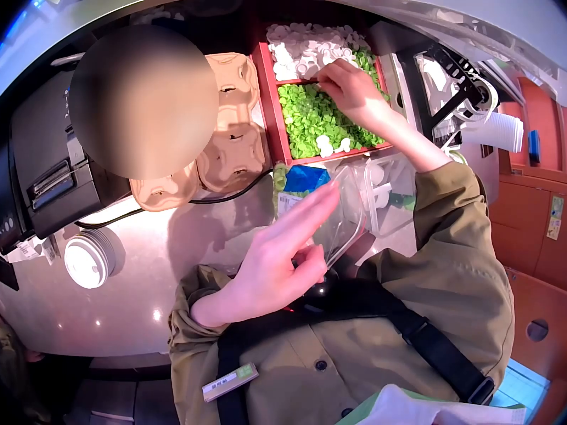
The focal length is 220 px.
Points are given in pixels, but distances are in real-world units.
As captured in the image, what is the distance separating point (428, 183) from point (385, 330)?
20.6cm

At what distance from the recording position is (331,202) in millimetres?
174

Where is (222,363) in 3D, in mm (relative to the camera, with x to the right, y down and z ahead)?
(-75, 179, 207)

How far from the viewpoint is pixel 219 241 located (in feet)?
1.136

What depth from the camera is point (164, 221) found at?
306 mm

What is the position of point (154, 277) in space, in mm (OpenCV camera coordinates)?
(-218, 109, 312)

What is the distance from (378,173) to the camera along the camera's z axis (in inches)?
14.95

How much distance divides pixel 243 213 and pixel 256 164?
9.8 centimetres

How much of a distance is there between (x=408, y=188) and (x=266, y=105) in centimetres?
29.7

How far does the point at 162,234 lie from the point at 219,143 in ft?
0.562

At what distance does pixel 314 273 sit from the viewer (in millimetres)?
174

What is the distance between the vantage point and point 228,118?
0.289 m

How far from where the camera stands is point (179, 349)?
25.6cm

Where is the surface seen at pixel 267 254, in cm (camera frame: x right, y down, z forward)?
(-1.2, 3.1, 15.9)

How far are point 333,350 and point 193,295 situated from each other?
0.709 ft

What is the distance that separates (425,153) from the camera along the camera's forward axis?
0.233 m

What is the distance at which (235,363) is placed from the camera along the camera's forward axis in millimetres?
206
